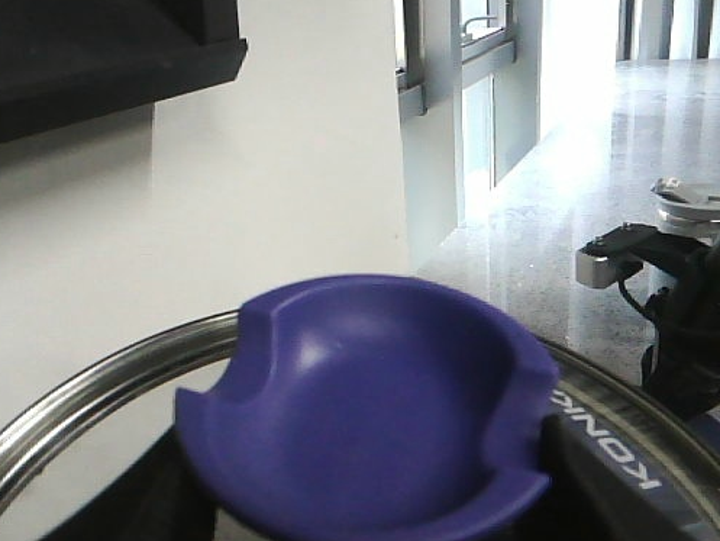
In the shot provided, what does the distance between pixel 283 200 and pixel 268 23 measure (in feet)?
0.453

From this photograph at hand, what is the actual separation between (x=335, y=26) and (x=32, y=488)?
498mm

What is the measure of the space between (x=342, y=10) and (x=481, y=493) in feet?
1.979

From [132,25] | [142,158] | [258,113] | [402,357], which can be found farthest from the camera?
[258,113]

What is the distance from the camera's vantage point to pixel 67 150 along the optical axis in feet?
1.292

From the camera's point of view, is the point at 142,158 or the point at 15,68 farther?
the point at 142,158

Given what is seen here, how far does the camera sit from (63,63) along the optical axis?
0.315 m

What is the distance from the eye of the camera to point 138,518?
0.286ft

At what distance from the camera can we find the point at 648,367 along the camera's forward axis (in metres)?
0.534

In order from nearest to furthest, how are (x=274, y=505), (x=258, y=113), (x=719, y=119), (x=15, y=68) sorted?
(x=274, y=505) < (x=15, y=68) < (x=258, y=113) < (x=719, y=119)

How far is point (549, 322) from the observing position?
737 millimetres

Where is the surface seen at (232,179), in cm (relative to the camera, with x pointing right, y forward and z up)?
(-9.4, 52.7, 6.7)

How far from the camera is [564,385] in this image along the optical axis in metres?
0.173

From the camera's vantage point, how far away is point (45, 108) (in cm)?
30.2

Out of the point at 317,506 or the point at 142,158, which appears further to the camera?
the point at 142,158

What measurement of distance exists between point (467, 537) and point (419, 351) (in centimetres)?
4.2

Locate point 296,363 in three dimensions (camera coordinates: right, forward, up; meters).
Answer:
(-0.011, 0.120, -0.016)

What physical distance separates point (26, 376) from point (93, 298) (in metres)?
0.058

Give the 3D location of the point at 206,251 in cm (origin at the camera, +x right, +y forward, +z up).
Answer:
(-10.9, 50.9, 1.3)

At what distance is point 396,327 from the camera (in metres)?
0.129

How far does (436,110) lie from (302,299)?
1.594m

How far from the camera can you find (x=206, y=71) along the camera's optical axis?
1.277ft

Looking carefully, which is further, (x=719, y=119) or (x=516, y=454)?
(x=719, y=119)
